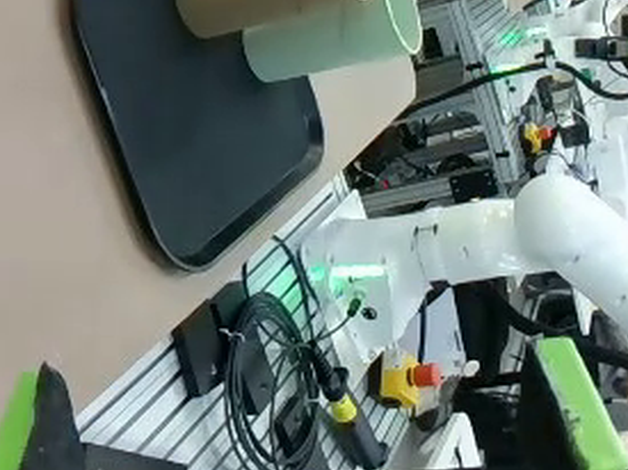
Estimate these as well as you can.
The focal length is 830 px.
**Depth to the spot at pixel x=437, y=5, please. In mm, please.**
2666 mm

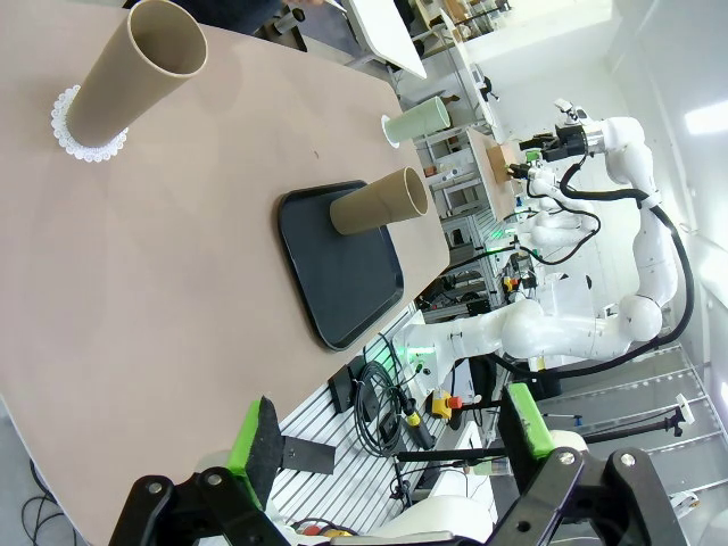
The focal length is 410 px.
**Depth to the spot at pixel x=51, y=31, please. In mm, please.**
310 mm

